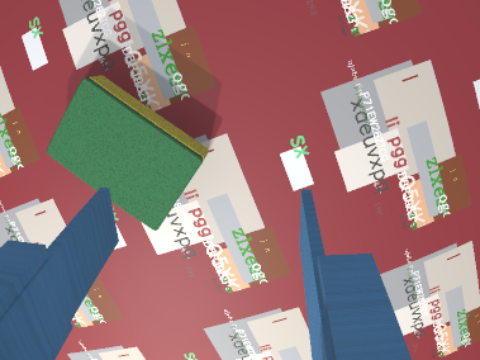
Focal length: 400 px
[request] Camera-to-sponge range? Roughly is fine.
[reply] 26 cm
[request] Would the gripper have to move left or right to meet the sponge?
[reply] Left
[request] Along the approach direction, how far must the gripper still advance to reach pixel (214, 127)? Roughly is fine.
[reply] 14 cm
